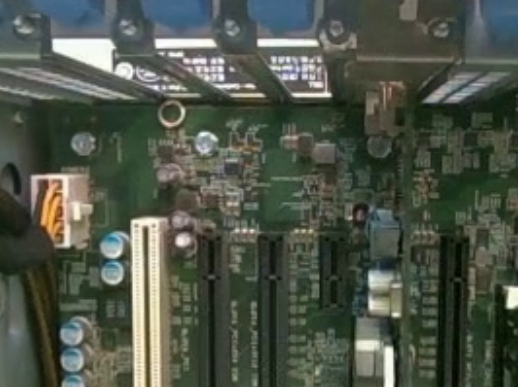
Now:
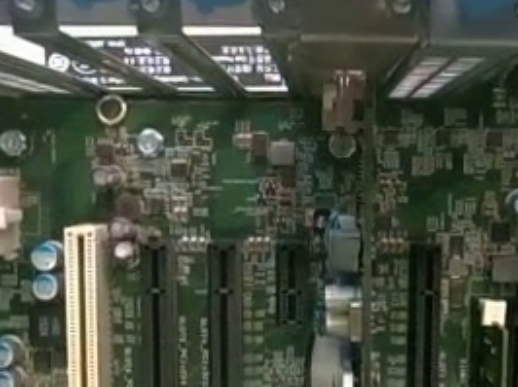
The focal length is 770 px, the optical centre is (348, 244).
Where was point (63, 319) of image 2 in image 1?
[128, 302]
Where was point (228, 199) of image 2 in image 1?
[276, 194]
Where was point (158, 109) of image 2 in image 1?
[213, 114]
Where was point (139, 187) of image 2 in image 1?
[196, 184]
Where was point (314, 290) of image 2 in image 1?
[353, 277]
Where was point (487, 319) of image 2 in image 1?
[511, 304]
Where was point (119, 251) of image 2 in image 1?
[179, 241]
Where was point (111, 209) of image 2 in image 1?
[171, 203]
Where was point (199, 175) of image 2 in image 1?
[250, 173]
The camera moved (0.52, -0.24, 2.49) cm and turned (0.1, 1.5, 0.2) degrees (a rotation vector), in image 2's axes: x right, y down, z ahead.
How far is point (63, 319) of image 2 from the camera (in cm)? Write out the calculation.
Match in image 1: (128, 302)
Lens distortion: small
Corrected for the turn = (128, 302) rotated by (-0.1, -1.5, -0.2) degrees = (106, 305)
Disparity in x = 106 - 63 = 43 px
Pixels from centre = 106 - 348 = -242 px
Depth = (focal length * move right - pixels from centre * move ahead) / disparity = (770 * 0.52 - (-242) * 2.49) / 43 = (400.4 - (-602.58)) / 43 = 1002.98 / 43 = 23.3 cm
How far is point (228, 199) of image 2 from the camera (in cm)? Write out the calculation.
Match in image 1: (276, 194)
Lens distortion: small
Corrected for the turn = (276, 194) rotated by (-0.1, -1.5, -0.2) degrees = (255, 195)
Disparity in x = 255 - 228 = 27 px
Pixels from centre = 255 - 348 = -93 px
Depth = (focal length * move right - pixels from centre * move ahead) / disparity = (770 * 0.52 - (-93) * 2.49) / 27 = (400.4 - (-231.57)) / 27 = 631.97 / 27 = 23.4 cm
